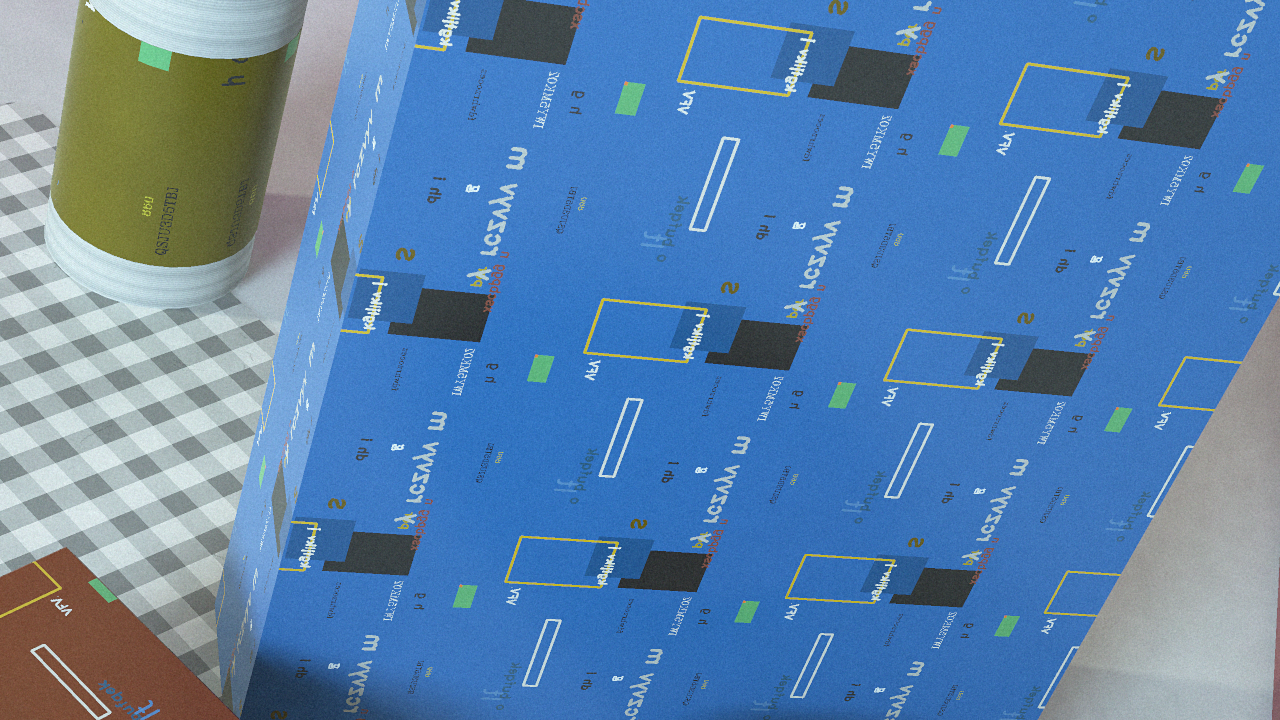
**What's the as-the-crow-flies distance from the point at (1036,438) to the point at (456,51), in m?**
0.170

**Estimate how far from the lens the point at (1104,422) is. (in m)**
0.513

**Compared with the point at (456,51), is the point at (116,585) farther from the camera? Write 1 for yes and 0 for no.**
1

